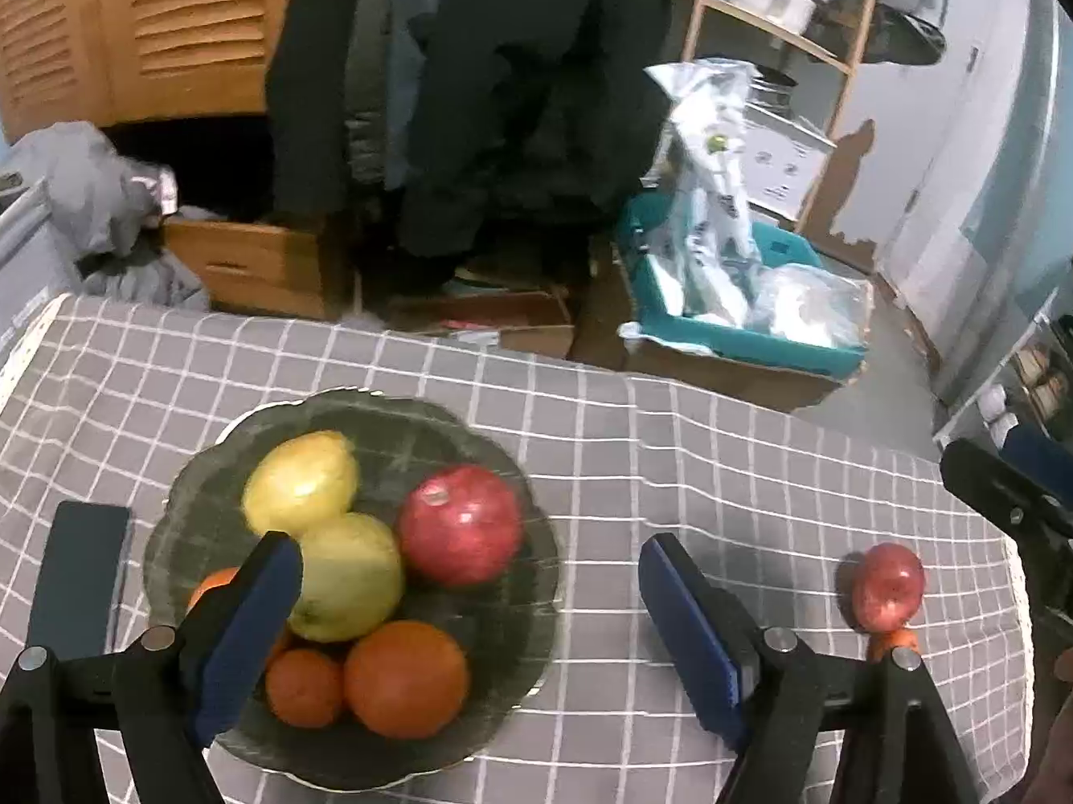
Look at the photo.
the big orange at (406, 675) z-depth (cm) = 21.0
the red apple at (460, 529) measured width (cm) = 6.8
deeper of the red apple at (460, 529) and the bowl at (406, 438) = bowl
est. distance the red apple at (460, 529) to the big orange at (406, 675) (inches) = 3.2
